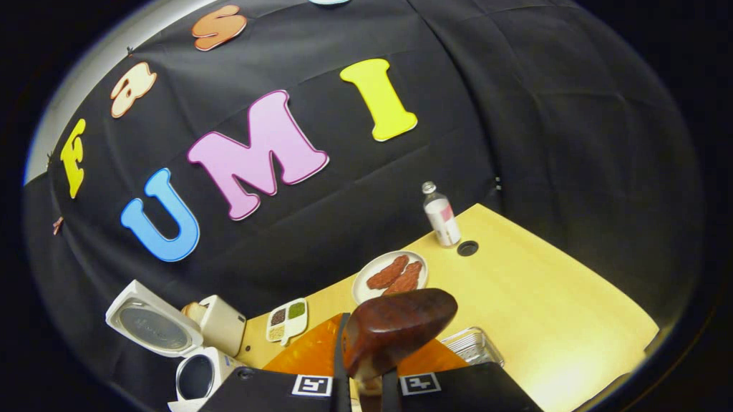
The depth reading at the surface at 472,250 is five hundred twenty millimetres.
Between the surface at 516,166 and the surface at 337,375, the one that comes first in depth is the surface at 337,375.
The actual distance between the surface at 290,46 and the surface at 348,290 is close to eight hundred ninety-seven millimetres.
